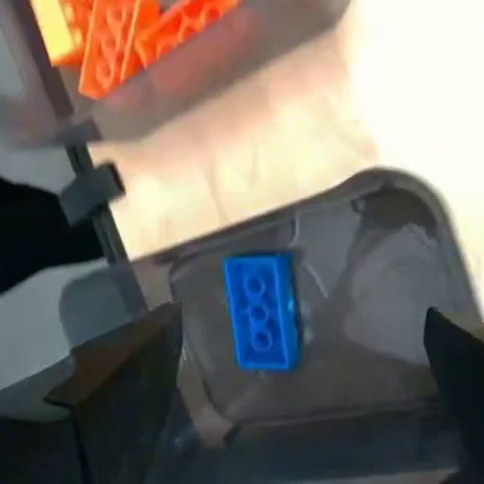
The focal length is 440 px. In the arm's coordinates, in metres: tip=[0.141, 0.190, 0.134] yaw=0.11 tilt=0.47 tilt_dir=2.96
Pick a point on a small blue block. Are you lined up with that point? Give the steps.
Small blue block: pixel (258, 276)
Where the gripper would land: (404, 228)
Gap right in the picture: about -0.071 m
Gap up in the picture: about -0.027 m
Picture right, in the arm's axes = (cos(yaw), sin(yaw)) = (cos(0.11), sin(0.11)) = (0.994, 0.110)
Picture up, in the arm's axes = (-sin(yaw), cos(yaw)) = (-0.110, 0.994)
Move = gap right * picture right + gap up * picture up = -0.071 * (0.994, 0.110) + (-0.027) * (-0.110, 0.994) = (-0.068, -0.035) m
Goal = tip + move = (0.141, 0.190) + (-0.068, -0.035) = (0.073, 0.155) m
Length of the move = sqrt((-0.068)^2 + (-0.035)^2) = 0.076 m
Lined up (within 0.02 m)? 0.076 >= 0.02, so no
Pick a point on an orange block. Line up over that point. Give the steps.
Orange block: pixel (109, 53)
Where the gripper would land: (404, 228)
Gap right in the picture: about -0.168 m
Gap up in the picture: about 0.095 m
Picture right, in the arm's axes = (cos(yaw), sin(yaw)) = (cos(0.11), sin(0.11)) = (0.994, 0.110)
Picture up, in the arm's axes = (-sin(yaw), cos(yaw)) = (-0.110, 0.994)
Move = gap right * picture right + gap up * picture up = -0.168 * (0.994, 0.110) + 0.095 * (-0.110, 0.994) = (-0.177, 0.076) m
Goal = tip + move = (0.141, 0.190) + (-0.177, 0.076) = (-0.036, 0.266) m
Length of the move = sqrt((-0.177)^2 + 0.076^2) = 0.193 m
Already lined up (within 0.02 m)? 0.193 >= 0.02, so no
